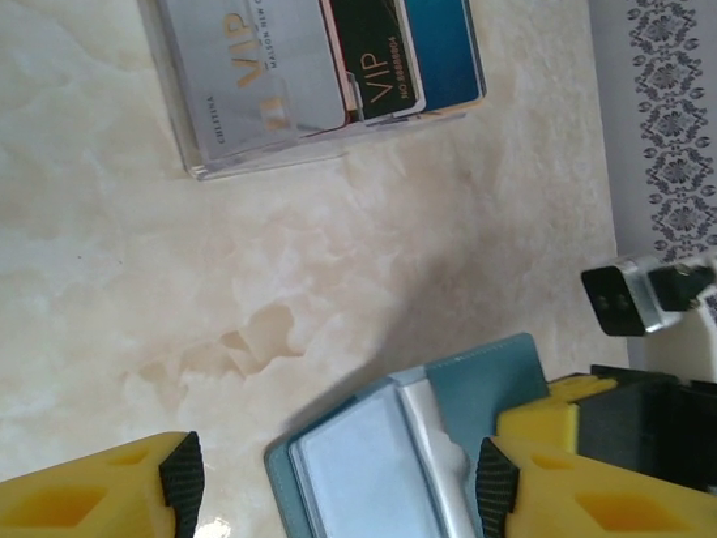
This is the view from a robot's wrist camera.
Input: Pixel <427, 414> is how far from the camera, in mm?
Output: Depth: 257mm.
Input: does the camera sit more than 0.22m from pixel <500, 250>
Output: yes
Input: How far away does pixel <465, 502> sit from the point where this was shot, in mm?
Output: About 263mm from the camera.
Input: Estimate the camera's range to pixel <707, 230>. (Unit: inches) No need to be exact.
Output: 25in or so.
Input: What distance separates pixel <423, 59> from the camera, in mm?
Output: 227mm, roughly.
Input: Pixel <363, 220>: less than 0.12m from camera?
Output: no
